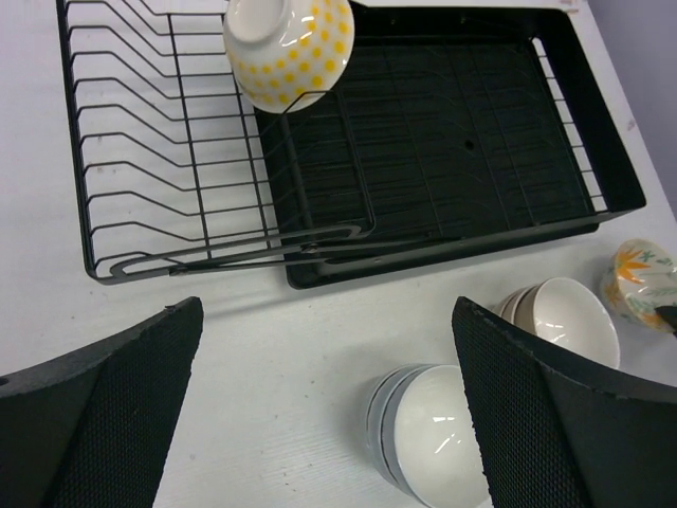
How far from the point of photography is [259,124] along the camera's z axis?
45.9cm

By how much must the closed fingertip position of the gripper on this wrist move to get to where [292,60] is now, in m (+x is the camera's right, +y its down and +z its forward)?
(-0.033, -0.177, 0.170)

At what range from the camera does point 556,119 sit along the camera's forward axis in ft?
1.900

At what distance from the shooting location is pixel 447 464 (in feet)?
1.235

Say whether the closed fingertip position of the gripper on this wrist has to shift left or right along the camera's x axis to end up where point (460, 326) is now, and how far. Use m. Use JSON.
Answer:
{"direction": "right", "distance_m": 0.047}

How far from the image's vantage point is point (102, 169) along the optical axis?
44.0cm

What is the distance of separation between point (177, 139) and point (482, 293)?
0.411 m

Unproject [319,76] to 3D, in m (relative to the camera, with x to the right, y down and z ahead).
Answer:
(-0.021, -0.146, 0.333)

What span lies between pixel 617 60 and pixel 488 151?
409mm

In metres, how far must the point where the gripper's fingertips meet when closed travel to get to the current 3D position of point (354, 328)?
0.325

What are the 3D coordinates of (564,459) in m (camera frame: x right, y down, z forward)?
(0.041, 0.038, 0.076)

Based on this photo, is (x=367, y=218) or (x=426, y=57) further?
(x=426, y=57)

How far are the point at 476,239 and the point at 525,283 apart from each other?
6.63 inches

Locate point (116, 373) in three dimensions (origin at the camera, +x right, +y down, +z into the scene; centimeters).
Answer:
(-5.2, 2.6, 9.3)

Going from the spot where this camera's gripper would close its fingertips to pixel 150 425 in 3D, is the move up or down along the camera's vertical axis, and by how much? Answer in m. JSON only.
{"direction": "down", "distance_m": 0.021}

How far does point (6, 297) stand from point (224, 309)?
0.663 feet

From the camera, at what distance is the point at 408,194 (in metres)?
0.498

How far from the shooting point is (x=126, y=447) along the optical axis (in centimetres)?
9.7

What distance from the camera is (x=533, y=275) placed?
54.8cm

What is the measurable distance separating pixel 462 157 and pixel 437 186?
6.1cm

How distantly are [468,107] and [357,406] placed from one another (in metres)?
0.407

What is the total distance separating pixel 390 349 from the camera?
47.3cm

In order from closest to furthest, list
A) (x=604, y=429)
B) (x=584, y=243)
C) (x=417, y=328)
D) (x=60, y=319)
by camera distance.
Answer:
(x=604, y=429)
(x=60, y=319)
(x=417, y=328)
(x=584, y=243)

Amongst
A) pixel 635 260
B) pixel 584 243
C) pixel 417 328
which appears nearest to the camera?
pixel 417 328

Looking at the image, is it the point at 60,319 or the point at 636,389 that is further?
the point at 60,319

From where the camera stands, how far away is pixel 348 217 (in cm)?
46.8
